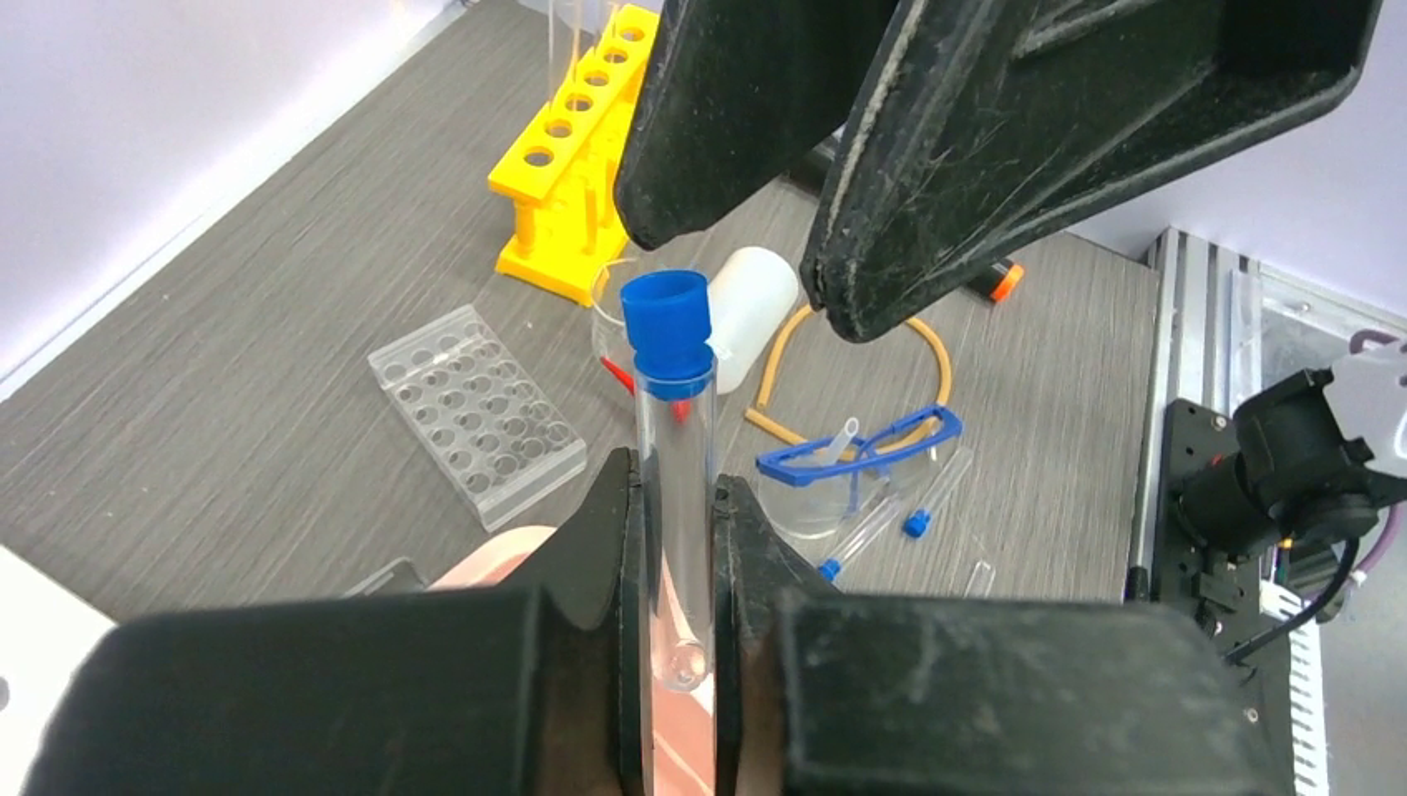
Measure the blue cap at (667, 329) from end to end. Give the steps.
Physical size ≈ 1.8 cm
Endpoints: (661, 271), (675, 398)
Size in pixels = √((675 - 661)² + (398 - 271)²) = 128 px
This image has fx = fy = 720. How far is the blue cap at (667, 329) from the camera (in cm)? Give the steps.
Distance = focal length × physical size / size in pixels = 720 × 1.8 / 128 = 10.1 cm
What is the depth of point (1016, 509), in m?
0.506
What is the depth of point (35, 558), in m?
0.397
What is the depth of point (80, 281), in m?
0.477
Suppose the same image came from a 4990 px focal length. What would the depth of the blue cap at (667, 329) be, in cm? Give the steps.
Distance = focal length × physical size / size in pixels = 4990 × 1.8 / 128 = 70.2 cm
